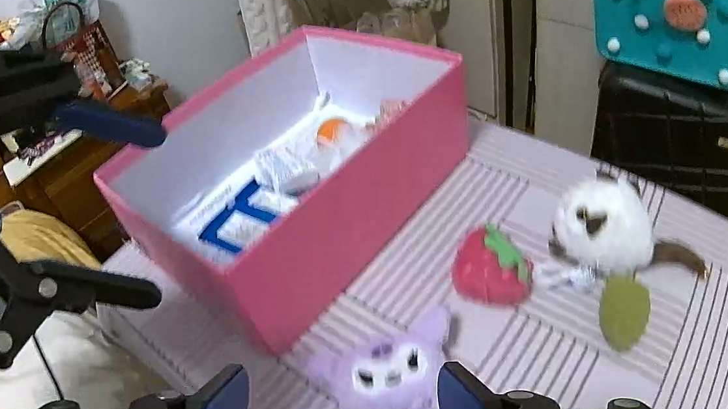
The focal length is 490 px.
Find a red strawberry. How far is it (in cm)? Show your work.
Position in the image: (490, 270)
Opposite edges: (455, 255), (532, 278)
Size in the image = √((532 - 455)² + (278 - 255)²) = 80 px
Real size ≈ 6.0 cm
Depth = focal length × real size / size in the image = 490 × 6.0 / 80 = 36.8 cm
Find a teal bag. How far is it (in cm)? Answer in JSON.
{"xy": [669, 23], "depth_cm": 61.3}
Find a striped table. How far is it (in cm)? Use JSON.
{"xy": [695, 374], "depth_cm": 28.0}
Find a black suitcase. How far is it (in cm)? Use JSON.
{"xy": [676, 140], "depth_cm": 73.1}
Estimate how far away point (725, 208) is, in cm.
74.4
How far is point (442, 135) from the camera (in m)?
0.42
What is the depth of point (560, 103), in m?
1.10
